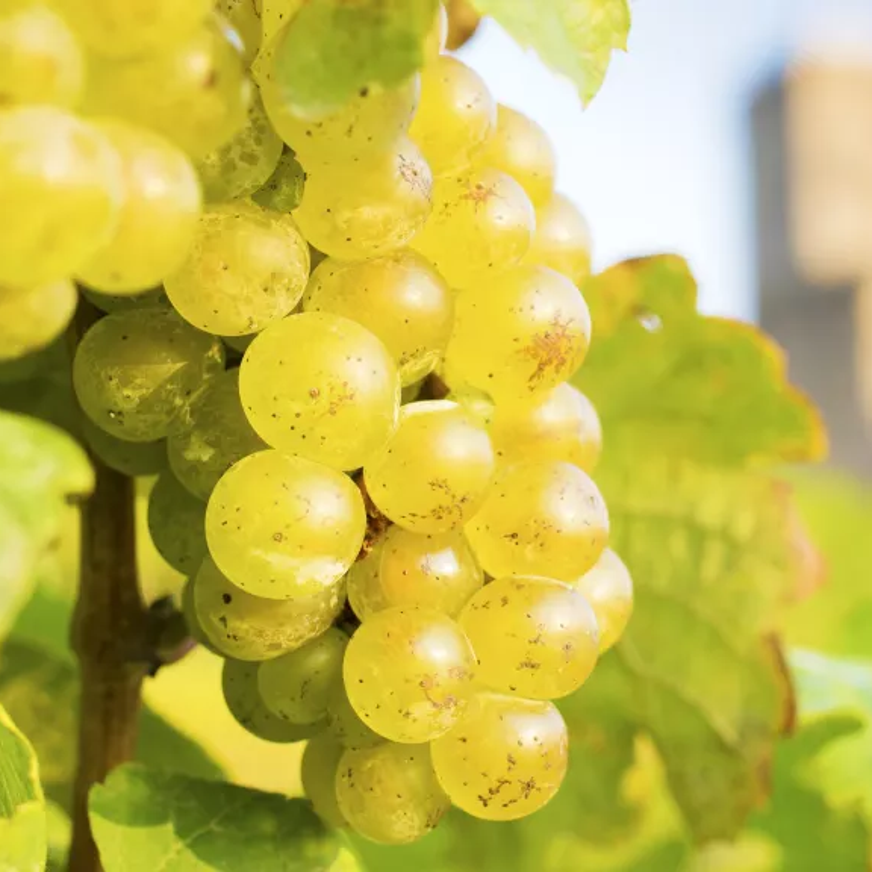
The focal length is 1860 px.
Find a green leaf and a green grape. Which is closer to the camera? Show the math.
Green leaf: pixel (203, 825), depth ≈ 19.8 cm
Green grape: pixel (35, 186), depth ≈ 14.5 cm
Depths: 14.5 < 19.8
Closer: green grape
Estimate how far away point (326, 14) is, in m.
0.159
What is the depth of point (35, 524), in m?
0.146
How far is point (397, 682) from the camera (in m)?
0.179
